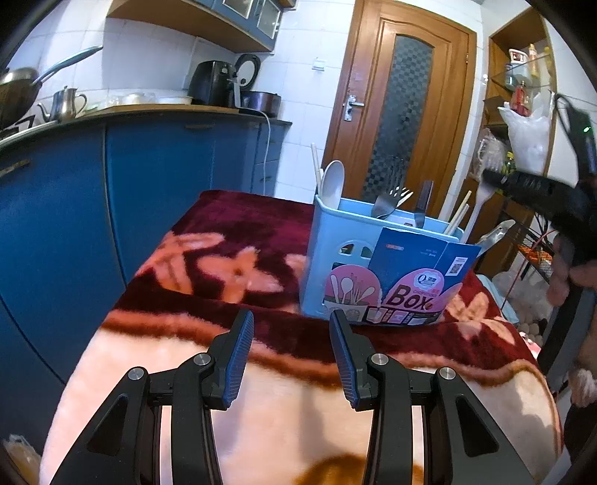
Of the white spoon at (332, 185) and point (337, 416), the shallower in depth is point (337, 416).
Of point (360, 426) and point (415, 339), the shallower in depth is point (360, 426).
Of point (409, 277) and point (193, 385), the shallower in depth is point (193, 385).
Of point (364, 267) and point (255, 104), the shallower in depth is point (364, 267).
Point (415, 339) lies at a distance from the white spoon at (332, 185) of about 7.3 inches.
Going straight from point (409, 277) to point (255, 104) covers 53.0 inches.
